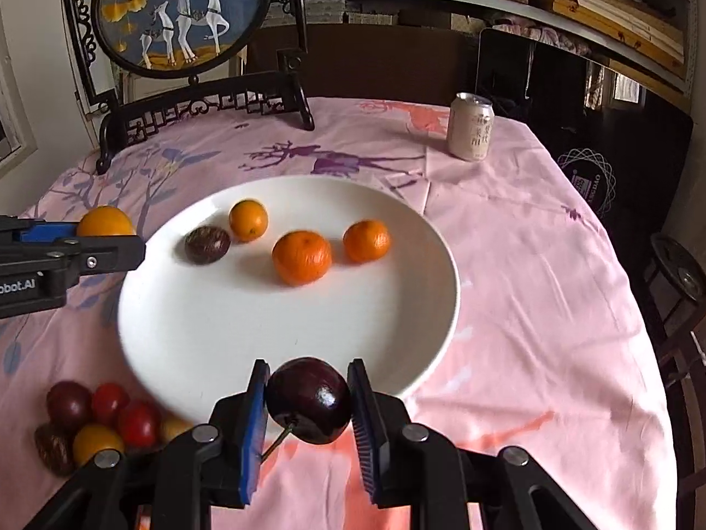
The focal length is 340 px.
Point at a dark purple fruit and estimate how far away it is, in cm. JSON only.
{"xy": [206, 244], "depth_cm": 27.6}
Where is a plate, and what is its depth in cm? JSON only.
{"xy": [218, 332], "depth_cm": 23.8}
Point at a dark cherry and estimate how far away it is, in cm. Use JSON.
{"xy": [308, 399], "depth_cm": 10.0}
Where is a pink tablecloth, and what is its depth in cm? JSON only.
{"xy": [534, 310], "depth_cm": 23.2}
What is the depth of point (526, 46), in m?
0.694
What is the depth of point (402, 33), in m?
0.860
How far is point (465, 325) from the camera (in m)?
0.232
